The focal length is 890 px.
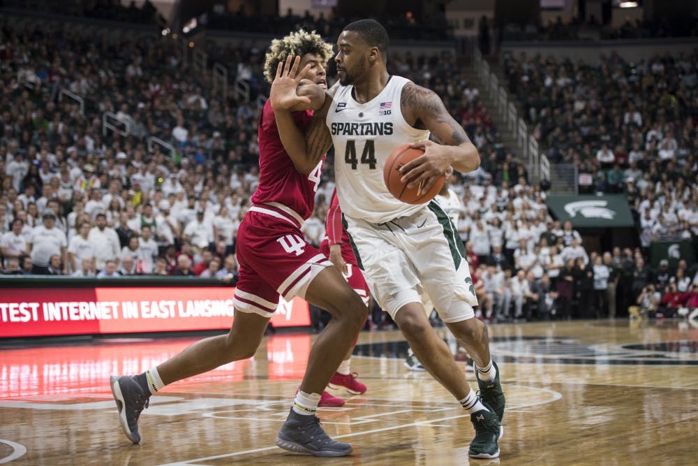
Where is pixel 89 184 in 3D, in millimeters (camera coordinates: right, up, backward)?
(-4819, 895, -16531)

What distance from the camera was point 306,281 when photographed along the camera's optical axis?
495 centimetres

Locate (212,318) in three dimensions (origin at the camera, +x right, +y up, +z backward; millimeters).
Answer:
(-2281, -1435, -14867)

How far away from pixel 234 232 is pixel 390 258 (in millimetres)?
12631

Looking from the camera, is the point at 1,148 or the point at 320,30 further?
the point at 320,30

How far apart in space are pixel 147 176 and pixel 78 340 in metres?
5.65

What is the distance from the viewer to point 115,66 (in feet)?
80.2

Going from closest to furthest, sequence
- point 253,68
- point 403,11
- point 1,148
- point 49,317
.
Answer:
point 49,317 → point 1,148 → point 253,68 → point 403,11

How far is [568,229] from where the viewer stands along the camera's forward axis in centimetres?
2197

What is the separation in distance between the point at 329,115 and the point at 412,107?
51 cm

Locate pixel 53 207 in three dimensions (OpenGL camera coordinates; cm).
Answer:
(-497, 43, -1496)

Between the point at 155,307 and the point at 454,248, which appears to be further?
the point at 155,307

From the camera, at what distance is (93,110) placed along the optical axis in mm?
21750

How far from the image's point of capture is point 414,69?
30.8m

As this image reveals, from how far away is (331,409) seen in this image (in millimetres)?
6520

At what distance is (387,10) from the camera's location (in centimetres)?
3766

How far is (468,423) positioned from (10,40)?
66.0 ft

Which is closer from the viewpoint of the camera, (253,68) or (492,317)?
(492,317)

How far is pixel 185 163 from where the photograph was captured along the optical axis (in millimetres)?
19469

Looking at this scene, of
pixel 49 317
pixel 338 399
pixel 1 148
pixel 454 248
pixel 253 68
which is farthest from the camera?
pixel 253 68

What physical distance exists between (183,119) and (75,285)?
10.3m

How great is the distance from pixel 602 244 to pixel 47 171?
16495 millimetres

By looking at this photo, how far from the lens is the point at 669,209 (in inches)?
928
